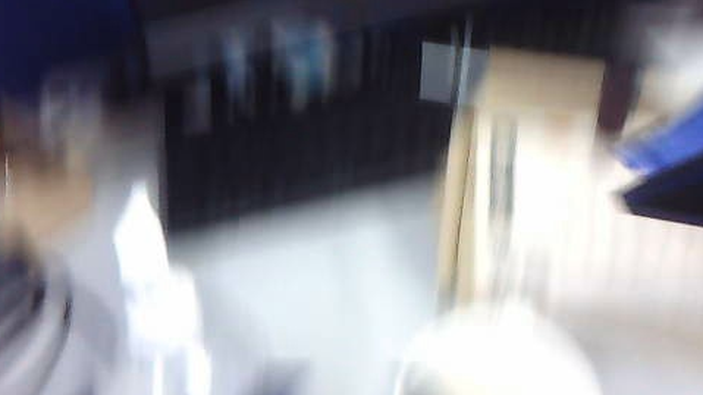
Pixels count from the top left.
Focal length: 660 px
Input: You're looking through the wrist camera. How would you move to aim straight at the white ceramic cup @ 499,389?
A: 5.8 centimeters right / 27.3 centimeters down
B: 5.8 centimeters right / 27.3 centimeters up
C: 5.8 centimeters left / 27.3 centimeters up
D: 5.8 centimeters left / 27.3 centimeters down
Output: A
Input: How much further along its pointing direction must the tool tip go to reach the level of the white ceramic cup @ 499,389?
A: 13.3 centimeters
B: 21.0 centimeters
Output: B
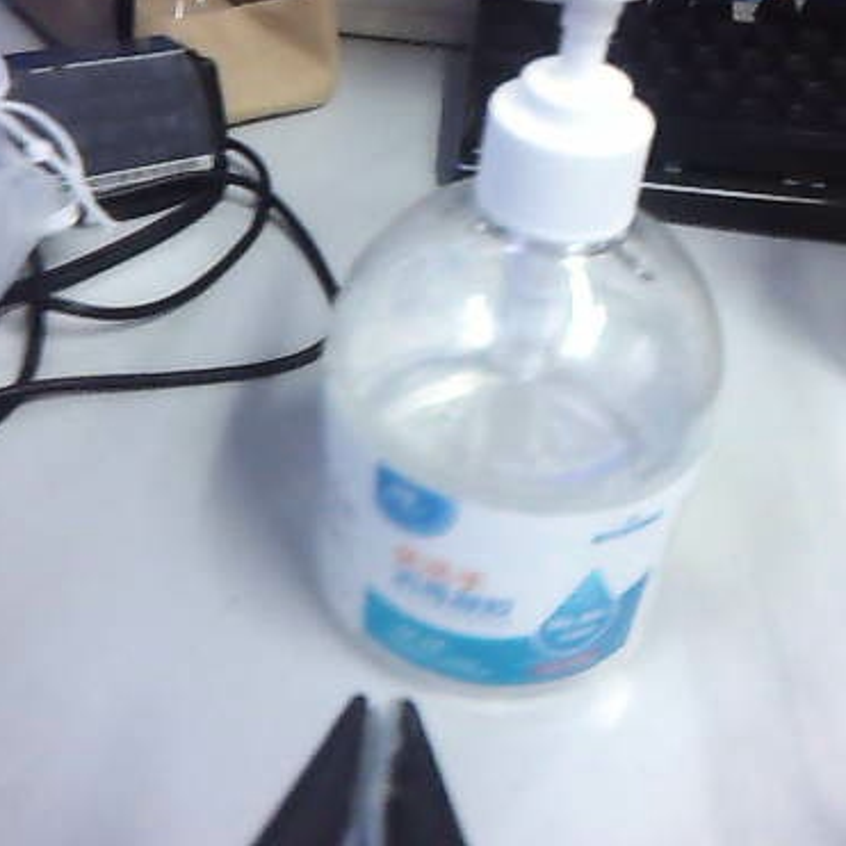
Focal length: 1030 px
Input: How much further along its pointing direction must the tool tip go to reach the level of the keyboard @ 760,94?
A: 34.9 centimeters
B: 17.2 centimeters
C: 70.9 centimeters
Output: A
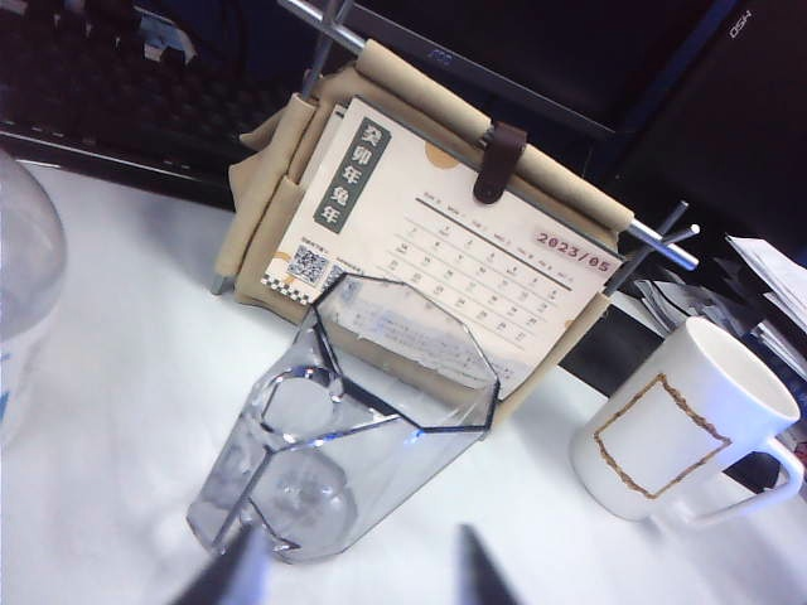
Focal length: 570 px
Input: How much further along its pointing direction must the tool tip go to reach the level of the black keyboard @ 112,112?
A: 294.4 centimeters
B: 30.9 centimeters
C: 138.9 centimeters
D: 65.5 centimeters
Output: B
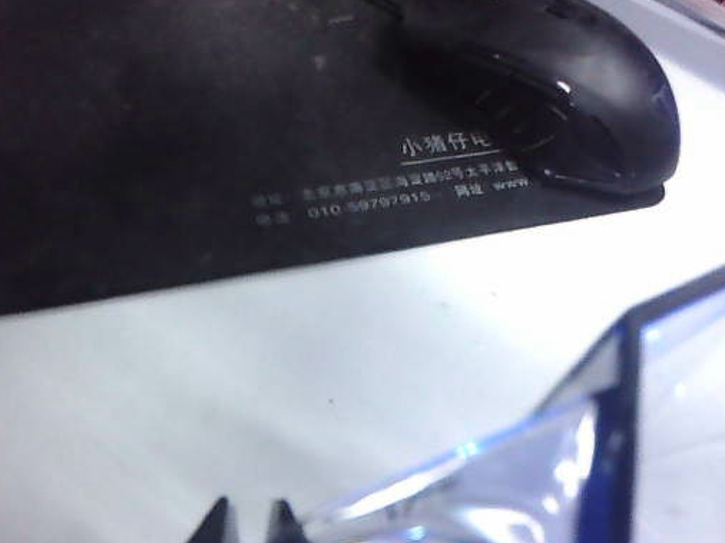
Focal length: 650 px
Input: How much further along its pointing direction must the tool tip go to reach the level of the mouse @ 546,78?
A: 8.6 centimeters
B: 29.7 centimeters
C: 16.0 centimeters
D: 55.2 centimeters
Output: C
